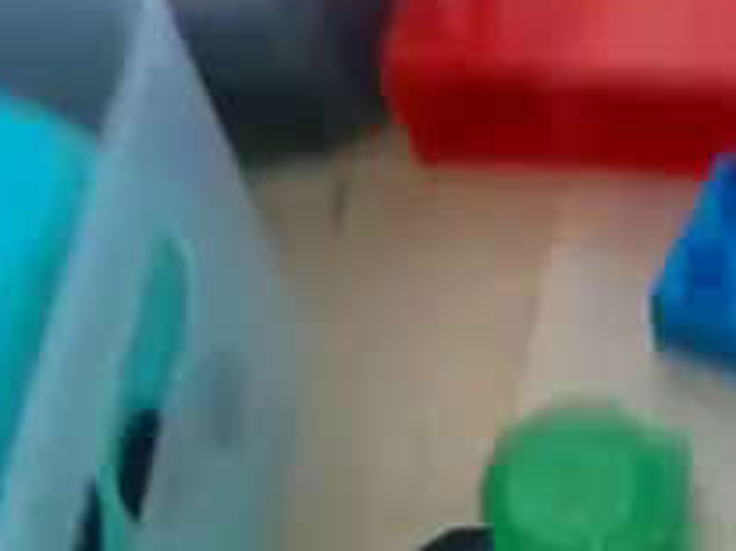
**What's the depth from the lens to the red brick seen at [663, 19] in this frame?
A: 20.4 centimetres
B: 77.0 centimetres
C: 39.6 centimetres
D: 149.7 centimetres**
A

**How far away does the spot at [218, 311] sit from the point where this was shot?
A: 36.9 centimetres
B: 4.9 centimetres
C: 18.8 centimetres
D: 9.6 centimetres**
C

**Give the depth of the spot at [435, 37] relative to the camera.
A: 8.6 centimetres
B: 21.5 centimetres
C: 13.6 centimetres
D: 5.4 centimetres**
B

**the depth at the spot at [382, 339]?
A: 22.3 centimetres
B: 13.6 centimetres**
A

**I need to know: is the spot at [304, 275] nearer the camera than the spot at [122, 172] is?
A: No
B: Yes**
A

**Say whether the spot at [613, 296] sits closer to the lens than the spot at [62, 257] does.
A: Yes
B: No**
B

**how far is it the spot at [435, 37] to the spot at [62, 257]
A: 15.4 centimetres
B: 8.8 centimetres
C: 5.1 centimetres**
B

